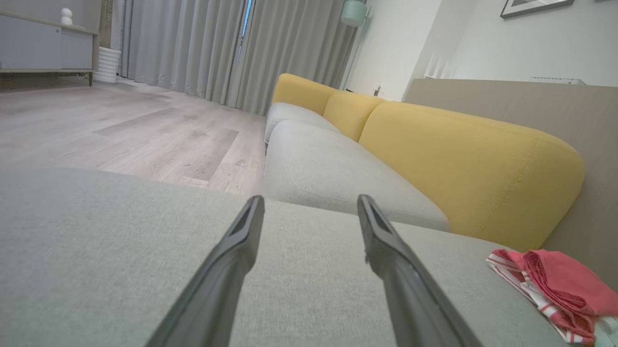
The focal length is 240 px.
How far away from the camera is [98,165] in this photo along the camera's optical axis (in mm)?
1015

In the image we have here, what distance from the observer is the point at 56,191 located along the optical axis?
27.8 cm

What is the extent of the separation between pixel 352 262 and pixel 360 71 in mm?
2997

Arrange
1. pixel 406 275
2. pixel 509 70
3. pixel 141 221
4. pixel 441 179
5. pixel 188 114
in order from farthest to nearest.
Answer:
1. pixel 188 114
2. pixel 509 70
3. pixel 441 179
4. pixel 141 221
5. pixel 406 275

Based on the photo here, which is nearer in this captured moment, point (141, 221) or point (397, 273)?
point (397, 273)

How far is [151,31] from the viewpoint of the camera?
115.74 inches

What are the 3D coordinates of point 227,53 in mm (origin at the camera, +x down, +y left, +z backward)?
(-1774, 1095, -3184)

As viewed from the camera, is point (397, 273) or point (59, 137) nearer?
point (397, 273)

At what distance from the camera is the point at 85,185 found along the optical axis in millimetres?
308

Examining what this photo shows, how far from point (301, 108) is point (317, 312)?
238.6cm

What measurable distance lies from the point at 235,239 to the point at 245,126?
262.0cm

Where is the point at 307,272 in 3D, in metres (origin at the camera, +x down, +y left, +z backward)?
(0.100, 0.001, -0.262)

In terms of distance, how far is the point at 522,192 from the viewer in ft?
2.123

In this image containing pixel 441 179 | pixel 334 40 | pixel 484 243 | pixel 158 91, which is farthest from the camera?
pixel 334 40

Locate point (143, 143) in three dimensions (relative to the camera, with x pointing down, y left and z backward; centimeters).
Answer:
(-23.0, 95.9, -135.9)

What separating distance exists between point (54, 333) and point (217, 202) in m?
0.234

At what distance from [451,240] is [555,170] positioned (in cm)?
44.5

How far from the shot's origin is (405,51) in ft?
6.317

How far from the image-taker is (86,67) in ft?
6.703

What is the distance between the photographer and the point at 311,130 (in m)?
1.284

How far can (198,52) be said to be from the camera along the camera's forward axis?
3.134 m

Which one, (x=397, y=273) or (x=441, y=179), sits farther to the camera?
(x=441, y=179)

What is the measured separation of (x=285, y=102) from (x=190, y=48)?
1610 mm
